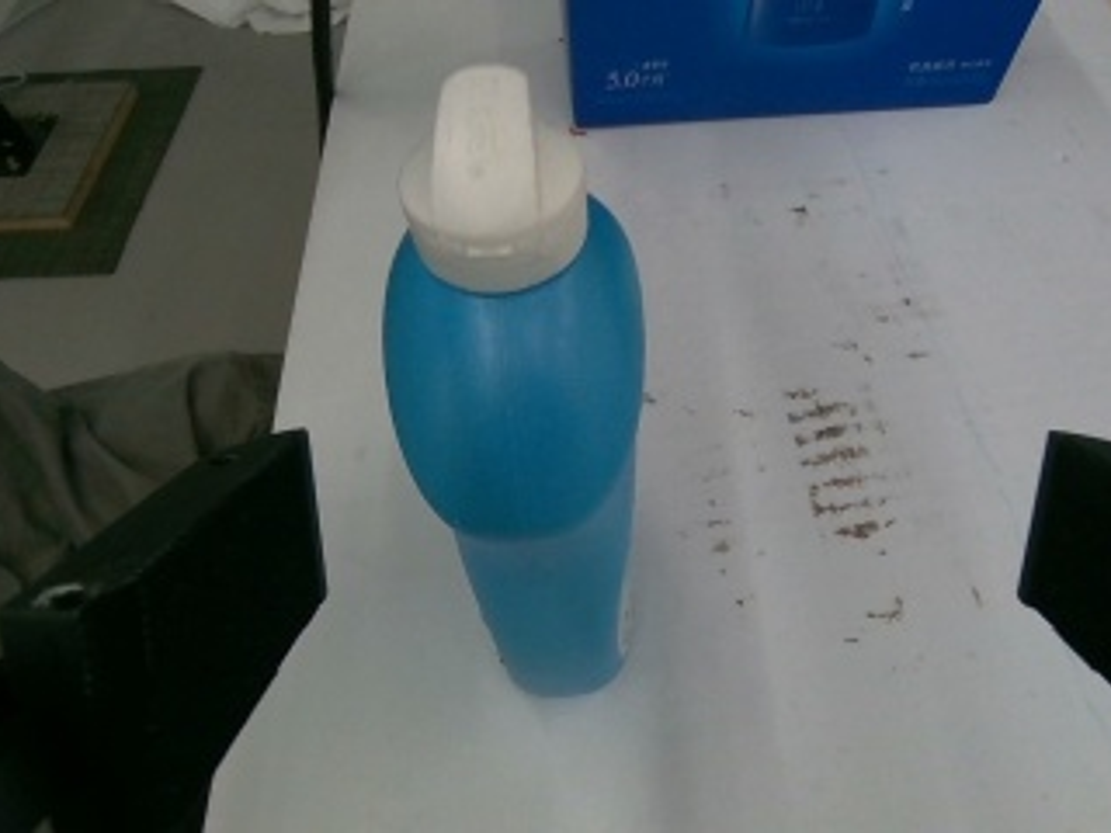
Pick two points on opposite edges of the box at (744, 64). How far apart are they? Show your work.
Actual size: about 24.3 cm
Edges: (571, 64), (1008, 64)
Size in the image = 1008 - 571 = 437 px
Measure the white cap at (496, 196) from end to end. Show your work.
Actual size: about 3.8 cm
Edges: (456, 76), (526, 286)
Size in the image = sqrt((526 - 456)^2 + (286 - 76)^2) = 221 px
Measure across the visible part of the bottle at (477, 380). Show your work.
Actual size: about 4.9 cm
Edges: (387, 380), (640, 380)
Size in the image = 640 - 387 = 253 px
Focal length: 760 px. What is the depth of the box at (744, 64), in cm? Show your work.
Distance from the camera = focal length * actual size / size in the image = 760 * 24.3 / 437 = 42.3 cm
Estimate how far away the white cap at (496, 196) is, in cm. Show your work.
Distance from the camera = focal length * actual size / size in the image = 760 * 3.8 / 221 = 13.1 cm
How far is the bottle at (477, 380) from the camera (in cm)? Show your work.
Distance from the camera = focal length * actual size / size in the image = 760 * 4.9 / 253 = 14.7 cm
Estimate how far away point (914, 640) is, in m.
0.27
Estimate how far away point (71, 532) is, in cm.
40.9
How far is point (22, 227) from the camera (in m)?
1.32
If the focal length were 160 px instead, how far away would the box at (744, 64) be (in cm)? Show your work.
Distance from the camera = focal length * actual size / size in the image = 160 * 24.3 / 437 = 8.9 cm
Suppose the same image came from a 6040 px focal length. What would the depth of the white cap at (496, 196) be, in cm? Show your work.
Distance from the camera = focal length * actual size / size in the image = 6040 * 3.8 / 221 = 103.9 cm
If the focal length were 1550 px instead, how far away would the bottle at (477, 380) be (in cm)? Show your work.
Distance from the camera = focal length * actual size / size in the image = 1550 * 4.9 / 253 = 30.0 cm
